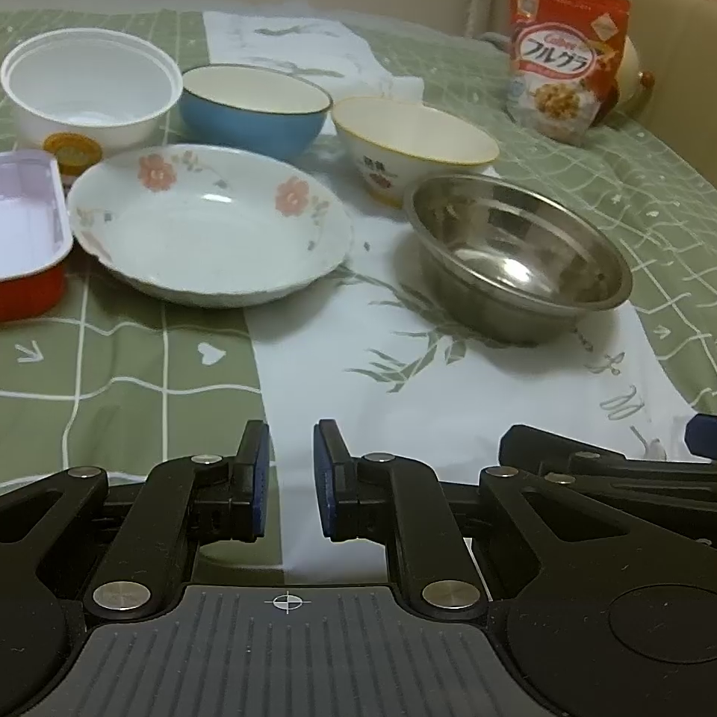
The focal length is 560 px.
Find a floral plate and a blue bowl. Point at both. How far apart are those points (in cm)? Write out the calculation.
Floral plate: at (209, 223), depth: about 40.4 cm
Blue bowl: at (254, 112), depth: about 43.1 cm
Offset across the image: about 9.9 cm
Depth offset = 43.1 - 40.4 = 2.7 cm
Distance = sqrt(offset across the image^2 + depth offset^2) = sqrt(9.9^2 + 2.7^2) = 10.3 cm
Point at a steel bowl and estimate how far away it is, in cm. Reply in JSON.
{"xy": [515, 256], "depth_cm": 41.6}
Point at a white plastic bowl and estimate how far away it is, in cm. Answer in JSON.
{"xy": [90, 92], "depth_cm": 46.2}
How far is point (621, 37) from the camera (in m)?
0.645
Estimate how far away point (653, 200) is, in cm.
57.1
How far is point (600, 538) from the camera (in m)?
0.070
